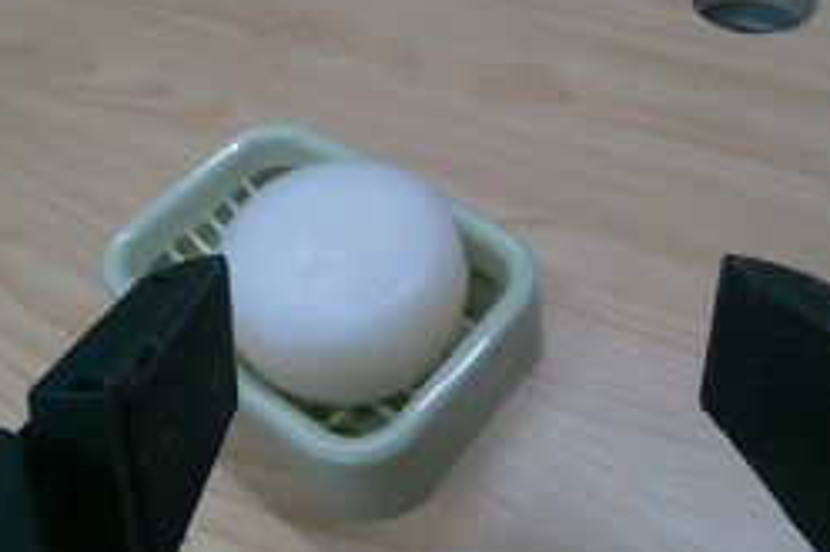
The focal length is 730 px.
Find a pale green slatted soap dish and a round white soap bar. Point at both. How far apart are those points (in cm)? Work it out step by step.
Pale green slatted soap dish: pixel (373, 453), depth ≈ 17.3 cm
Round white soap bar: pixel (339, 245), depth ≈ 18.3 cm
Offset in the image plane ≈ 5.1 cm
Depth offset = 18.3 - 17.3 = 1.0 cm
Distance = √(offset in the image plane² + depth offset²) = √(5.1² + 1.0²) = 5.2 cm
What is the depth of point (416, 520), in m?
0.20
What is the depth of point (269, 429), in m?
0.18
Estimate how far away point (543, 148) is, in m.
0.27
